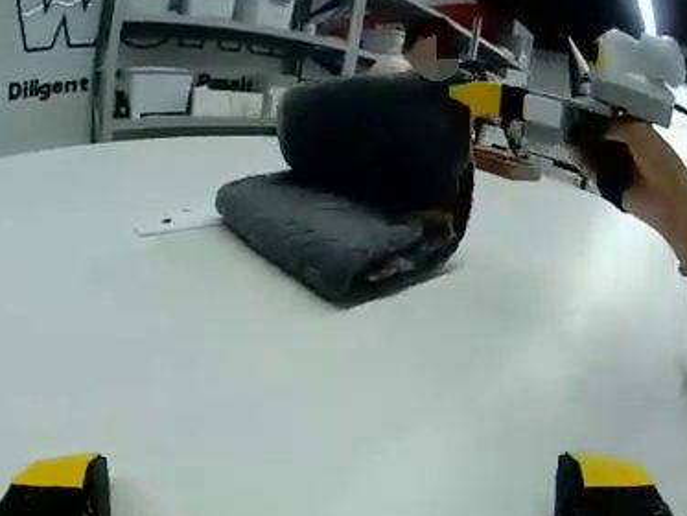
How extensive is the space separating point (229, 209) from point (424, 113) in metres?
0.18

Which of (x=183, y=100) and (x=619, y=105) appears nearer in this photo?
(x=619, y=105)

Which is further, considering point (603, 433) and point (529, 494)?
point (603, 433)

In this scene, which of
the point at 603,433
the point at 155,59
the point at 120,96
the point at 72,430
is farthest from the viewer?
the point at 155,59

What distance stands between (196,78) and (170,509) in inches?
109.49

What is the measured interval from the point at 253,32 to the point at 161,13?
53.7 centimetres

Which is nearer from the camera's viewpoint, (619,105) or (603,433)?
(603,433)

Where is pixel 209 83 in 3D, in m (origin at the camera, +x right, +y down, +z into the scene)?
(-0.926, -1.239, 2.428)

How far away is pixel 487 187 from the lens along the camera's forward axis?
2.823 ft

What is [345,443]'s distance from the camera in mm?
144

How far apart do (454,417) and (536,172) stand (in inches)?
53.95

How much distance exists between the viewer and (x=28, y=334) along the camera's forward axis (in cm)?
15.7

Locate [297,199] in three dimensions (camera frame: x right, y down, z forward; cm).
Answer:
(-3.7, -4.7, 30.8)

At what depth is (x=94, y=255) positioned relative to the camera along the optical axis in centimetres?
25.4

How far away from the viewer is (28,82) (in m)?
1.55

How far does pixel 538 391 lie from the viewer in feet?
0.62

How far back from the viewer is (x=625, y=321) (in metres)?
0.30

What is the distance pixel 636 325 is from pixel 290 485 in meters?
0.36

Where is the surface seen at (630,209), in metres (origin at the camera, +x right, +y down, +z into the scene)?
(0.235, -0.045, 0.253)

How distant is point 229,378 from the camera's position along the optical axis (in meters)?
0.17

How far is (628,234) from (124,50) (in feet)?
8.75

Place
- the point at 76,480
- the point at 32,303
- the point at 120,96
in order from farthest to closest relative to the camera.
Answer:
the point at 120,96 > the point at 32,303 > the point at 76,480

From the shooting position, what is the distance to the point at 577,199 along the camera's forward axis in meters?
1.15
